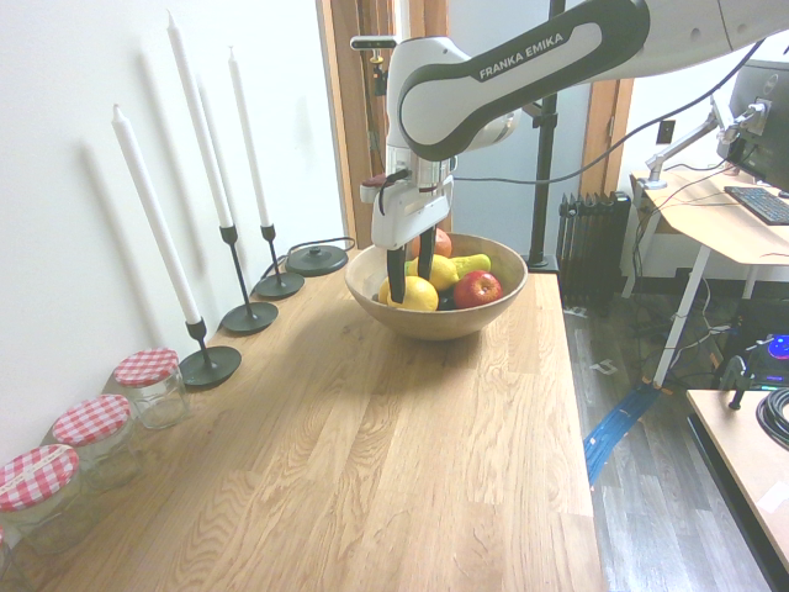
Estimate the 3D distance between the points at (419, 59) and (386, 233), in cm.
21.4
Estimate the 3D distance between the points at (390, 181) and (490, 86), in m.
0.181
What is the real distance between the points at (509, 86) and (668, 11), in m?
0.140
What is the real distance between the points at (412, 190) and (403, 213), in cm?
3.4
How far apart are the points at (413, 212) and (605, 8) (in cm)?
32.4
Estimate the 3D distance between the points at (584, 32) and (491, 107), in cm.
10.1
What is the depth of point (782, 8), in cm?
39.2
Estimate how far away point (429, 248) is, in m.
0.773
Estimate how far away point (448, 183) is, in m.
0.755
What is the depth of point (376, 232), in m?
0.641
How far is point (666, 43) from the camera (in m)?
0.428
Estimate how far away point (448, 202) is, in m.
0.780
